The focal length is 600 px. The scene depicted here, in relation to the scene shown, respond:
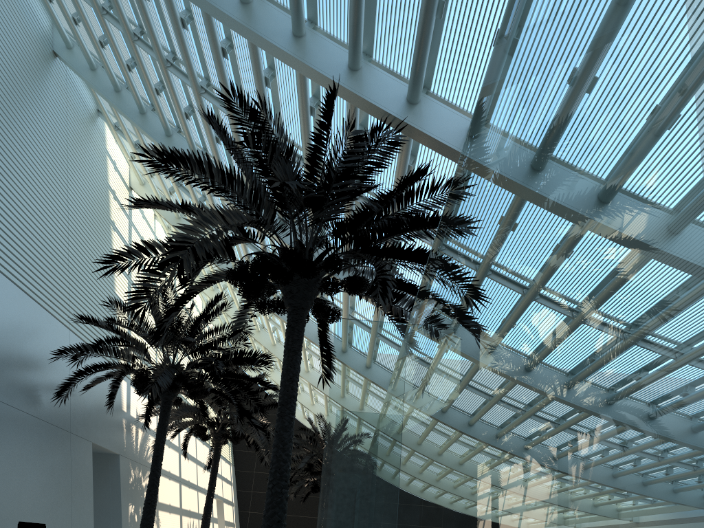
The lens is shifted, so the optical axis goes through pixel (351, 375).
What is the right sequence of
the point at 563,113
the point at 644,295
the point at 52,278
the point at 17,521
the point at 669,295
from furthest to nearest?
the point at 52,278 > the point at 17,521 > the point at 563,113 > the point at 644,295 > the point at 669,295

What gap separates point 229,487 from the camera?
34485mm

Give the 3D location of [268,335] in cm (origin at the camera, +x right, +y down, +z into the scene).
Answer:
(-369, -175, 2645)

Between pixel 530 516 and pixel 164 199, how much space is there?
22.4 meters

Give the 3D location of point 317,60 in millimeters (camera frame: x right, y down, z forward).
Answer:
(-480, -4360, 8286)

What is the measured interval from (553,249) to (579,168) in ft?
0.52

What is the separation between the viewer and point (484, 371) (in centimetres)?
164

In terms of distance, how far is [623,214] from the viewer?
841mm

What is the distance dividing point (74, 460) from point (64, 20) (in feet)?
37.2

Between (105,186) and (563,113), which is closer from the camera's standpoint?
(563,113)

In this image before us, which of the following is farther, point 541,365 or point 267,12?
point 267,12

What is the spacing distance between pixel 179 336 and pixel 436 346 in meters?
11.6

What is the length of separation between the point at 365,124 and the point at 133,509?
41.9 feet

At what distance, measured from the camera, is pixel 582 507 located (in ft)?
2.95

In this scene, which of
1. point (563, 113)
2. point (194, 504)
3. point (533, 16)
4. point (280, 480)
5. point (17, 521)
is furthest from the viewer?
point (194, 504)

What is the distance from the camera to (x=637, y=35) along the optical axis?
33.2 inches

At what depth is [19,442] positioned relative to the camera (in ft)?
37.1

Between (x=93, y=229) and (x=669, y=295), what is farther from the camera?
(x=93, y=229)

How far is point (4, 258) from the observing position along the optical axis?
1166cm

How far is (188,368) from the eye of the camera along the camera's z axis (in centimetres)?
1336

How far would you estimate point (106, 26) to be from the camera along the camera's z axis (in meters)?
12.7

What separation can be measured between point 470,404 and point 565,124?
87 cm

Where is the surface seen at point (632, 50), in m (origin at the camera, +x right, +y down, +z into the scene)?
(0.40, -0.46, 0.85)
